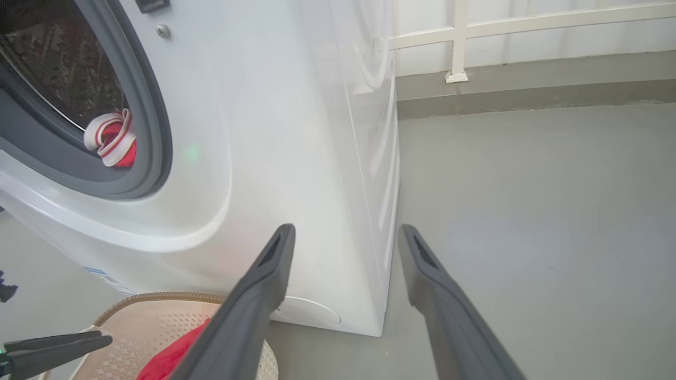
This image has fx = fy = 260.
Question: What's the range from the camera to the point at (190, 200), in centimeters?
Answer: 27.1 cm, roughly.

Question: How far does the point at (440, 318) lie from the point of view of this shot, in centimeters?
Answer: Maybe 6.4 cm.

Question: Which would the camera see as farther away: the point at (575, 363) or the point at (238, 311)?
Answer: Looks like the point at (575, 363).

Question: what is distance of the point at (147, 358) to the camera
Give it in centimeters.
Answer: Around 41.4 cm.

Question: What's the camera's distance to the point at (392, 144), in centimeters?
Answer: Roughly 47.4 cm.

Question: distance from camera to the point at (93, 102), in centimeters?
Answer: Its depth is about 38.1 cm.

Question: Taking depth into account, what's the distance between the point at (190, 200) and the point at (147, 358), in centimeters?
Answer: About 34.0 cm apart.

